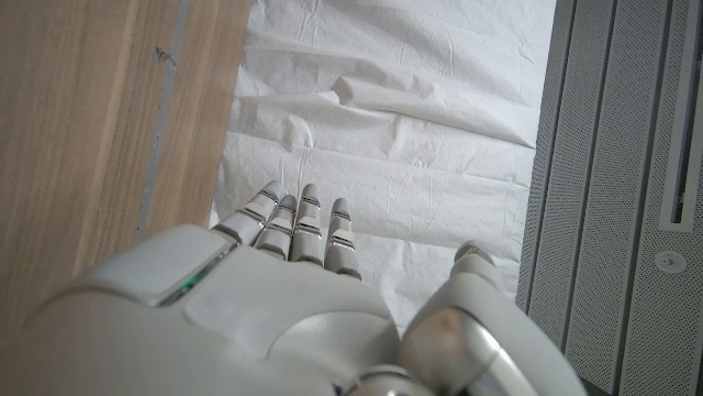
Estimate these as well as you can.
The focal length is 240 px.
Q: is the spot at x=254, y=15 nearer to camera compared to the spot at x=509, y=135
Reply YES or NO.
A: YES
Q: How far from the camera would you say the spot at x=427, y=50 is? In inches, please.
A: 24.6 in
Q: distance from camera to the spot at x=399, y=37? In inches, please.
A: 24.1 in
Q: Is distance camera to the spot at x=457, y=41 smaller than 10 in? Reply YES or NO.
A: NO
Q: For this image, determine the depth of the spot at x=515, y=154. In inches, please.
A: 27.8 in
